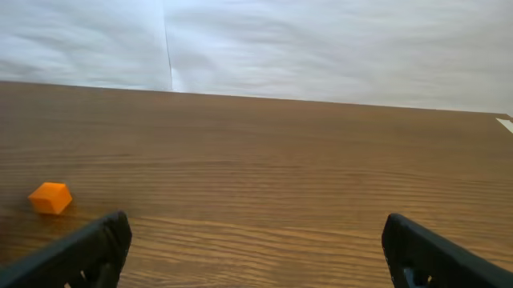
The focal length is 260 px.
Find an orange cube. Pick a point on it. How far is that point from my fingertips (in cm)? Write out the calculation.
Where the fingertips would meet: pixel (256, 227), depth ≈ 9.9 cm
Orange cube: pixel (50, 197), depth ≈ 30.6 cm
Forward = object depth - fingertip depth = 30.6 - 9.9 = 20.7 cm
Right of the fingertips ≈ -24.0 cm
Down from the fingertips ≈ 2.9 cm
Straight-line distance = sqrt(forward^2 + right^2 + down^2) = sqrt(20.7^2 + (-24.0)^2 + 2.9^2) = 31.8 cm
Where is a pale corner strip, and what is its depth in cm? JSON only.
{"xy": [506, 122], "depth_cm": 57.7}
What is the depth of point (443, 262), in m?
0.069
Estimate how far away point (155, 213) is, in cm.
32.1
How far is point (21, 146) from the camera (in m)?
0.424
